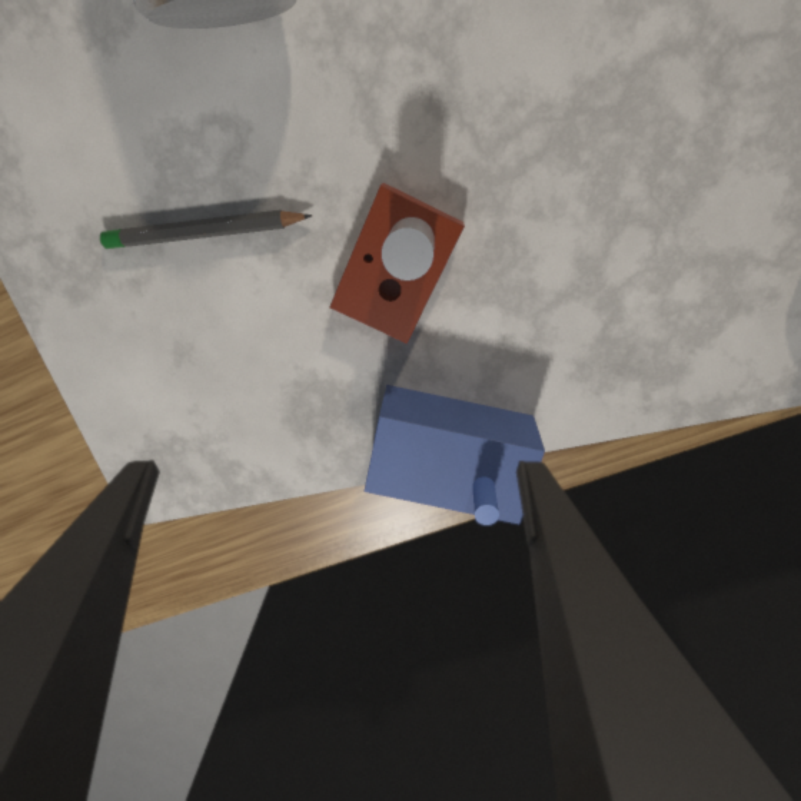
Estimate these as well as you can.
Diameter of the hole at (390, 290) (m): 0.013 m
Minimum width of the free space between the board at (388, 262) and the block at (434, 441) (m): 0.036 m
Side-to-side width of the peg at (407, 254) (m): 0.025 m
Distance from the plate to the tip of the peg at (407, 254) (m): 0.040 m
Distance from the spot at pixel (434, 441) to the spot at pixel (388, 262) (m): 0.108 m
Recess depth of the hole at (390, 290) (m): 0.011 m
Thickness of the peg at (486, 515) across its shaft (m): 0.013 m
